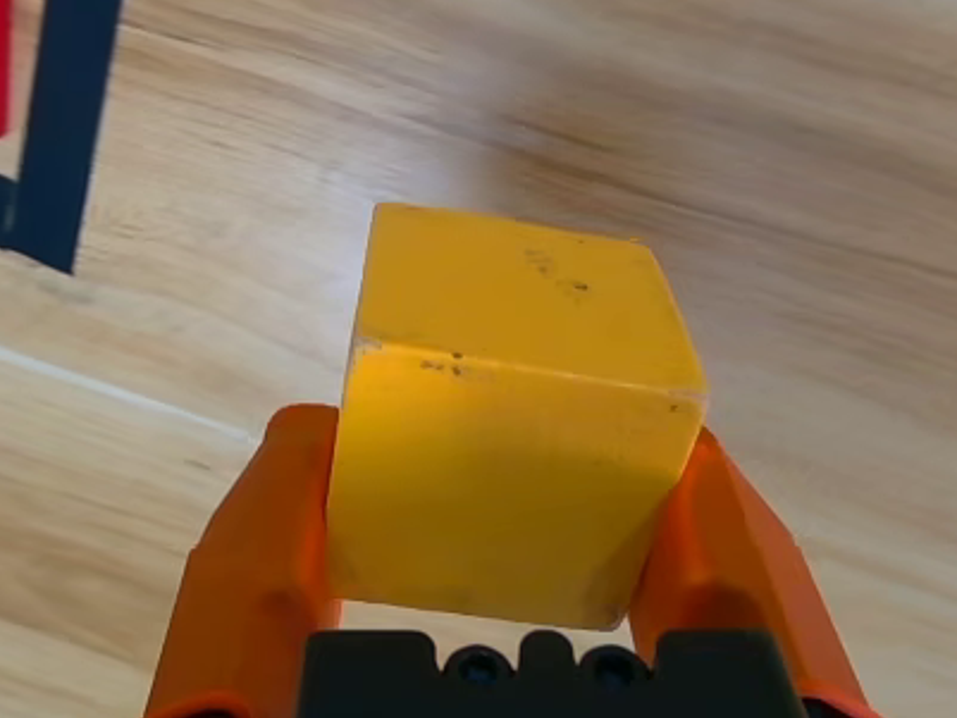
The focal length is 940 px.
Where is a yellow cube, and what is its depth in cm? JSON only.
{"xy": [521, 416], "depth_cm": 10.8}
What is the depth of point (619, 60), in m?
0.216
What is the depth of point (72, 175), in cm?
24.2
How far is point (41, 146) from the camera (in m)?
0.241
